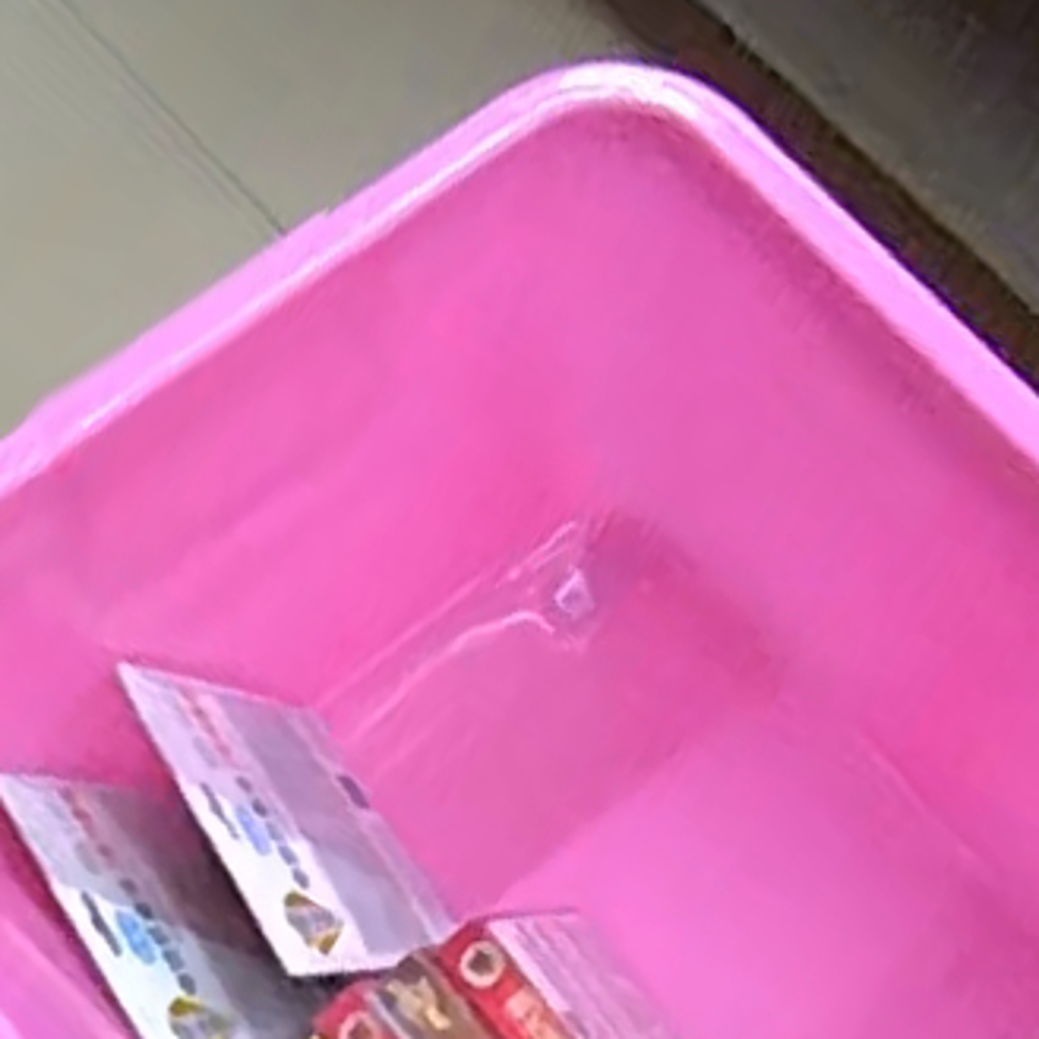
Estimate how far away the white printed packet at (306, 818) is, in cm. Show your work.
Endpoints: (156, 666), (349, 975)
True size ≈ 15.6 cm
Apparent size = √((349 − 156)² + (975 − 666)²) = 364 px
Focal length ≈ 1820 px
Depth = focal length × true size ÷ apparent size = 1820 × 15.6 ÷ 364 = 78.0 cm
